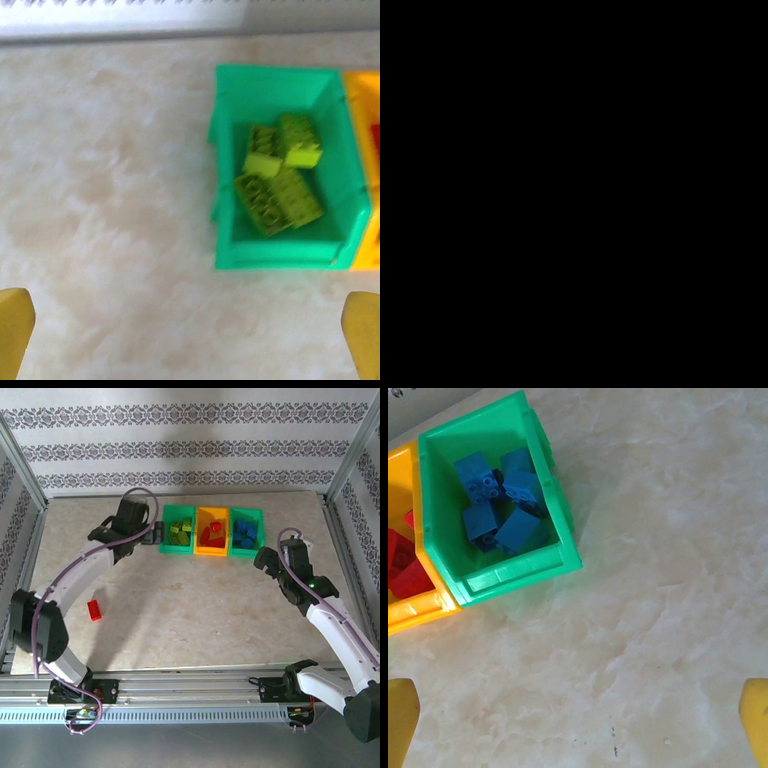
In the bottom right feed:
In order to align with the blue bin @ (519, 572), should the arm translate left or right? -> The answer is left.
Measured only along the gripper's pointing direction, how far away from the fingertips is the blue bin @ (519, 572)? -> Approx. 195 millimeters.
